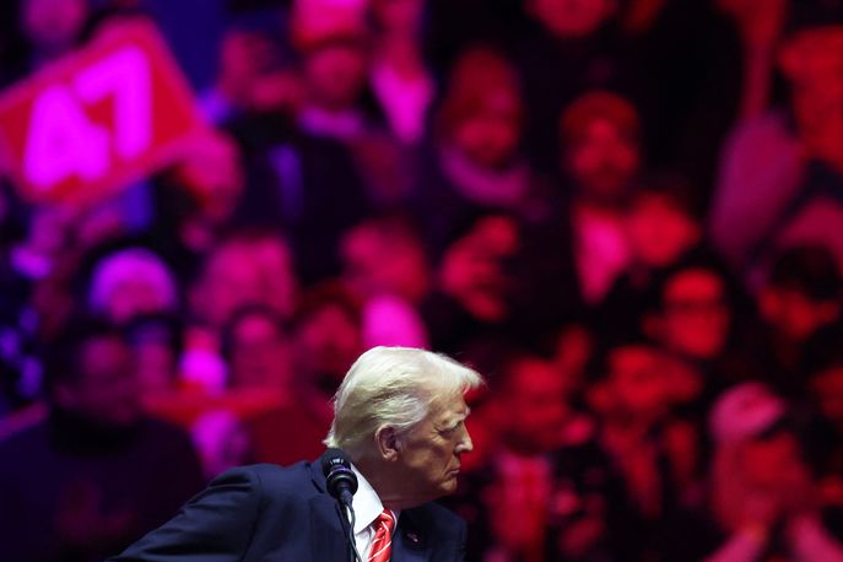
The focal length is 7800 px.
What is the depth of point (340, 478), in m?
16.198
